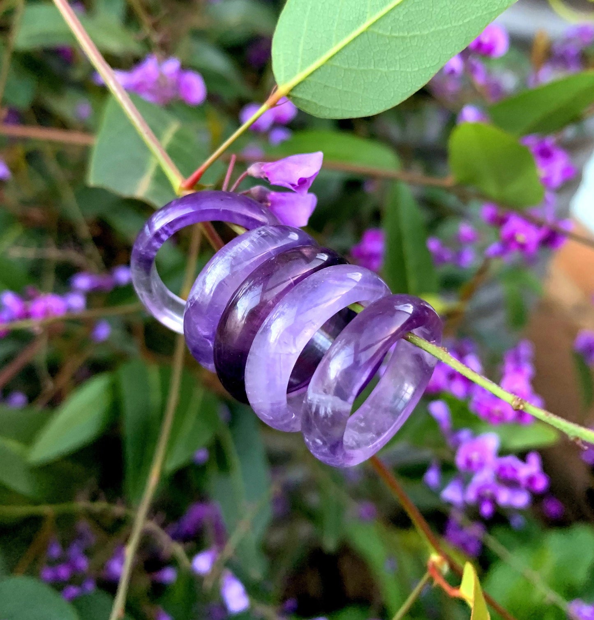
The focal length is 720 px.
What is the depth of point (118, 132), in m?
0.131
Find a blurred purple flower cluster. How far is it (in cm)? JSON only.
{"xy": [478, 394], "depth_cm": 14.6}
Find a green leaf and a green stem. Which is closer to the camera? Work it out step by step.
Green leaf: at (243, 486), depth ≈ 18.6 cm
Green stem: at (231, 139), depth ≈ 10.2 cm
Compare the depths: 10.2 < 18.6
Closer: green stem
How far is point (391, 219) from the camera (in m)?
0.181
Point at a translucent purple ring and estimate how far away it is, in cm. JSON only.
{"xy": [356, 374], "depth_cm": 7.8}
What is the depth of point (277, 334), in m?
0.080
